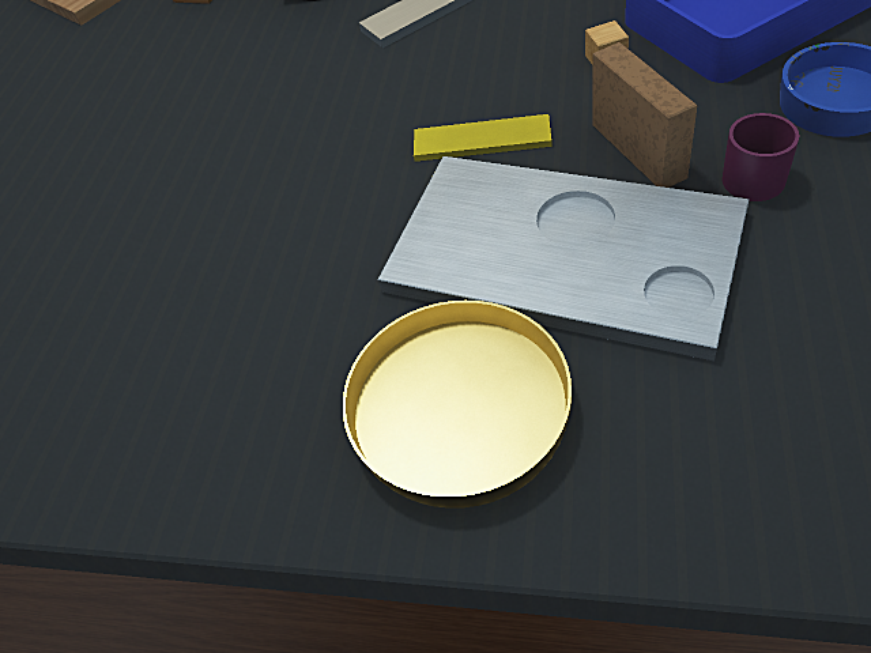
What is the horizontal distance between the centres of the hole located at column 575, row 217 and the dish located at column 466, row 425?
13cm
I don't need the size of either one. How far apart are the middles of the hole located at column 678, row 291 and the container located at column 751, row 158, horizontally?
10cm
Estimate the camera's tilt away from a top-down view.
38°
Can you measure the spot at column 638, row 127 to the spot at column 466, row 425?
20cm
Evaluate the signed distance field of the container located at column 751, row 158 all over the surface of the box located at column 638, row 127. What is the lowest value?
2cm
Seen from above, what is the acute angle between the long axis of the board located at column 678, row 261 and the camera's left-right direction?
21°
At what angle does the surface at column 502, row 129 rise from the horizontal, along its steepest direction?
0°
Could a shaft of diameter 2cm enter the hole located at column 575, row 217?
yep
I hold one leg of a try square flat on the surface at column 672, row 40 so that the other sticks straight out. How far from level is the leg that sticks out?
0°
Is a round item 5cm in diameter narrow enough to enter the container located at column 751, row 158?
nope
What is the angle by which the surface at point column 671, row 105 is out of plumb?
89°
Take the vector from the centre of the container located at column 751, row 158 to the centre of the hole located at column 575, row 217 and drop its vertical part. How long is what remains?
10cm
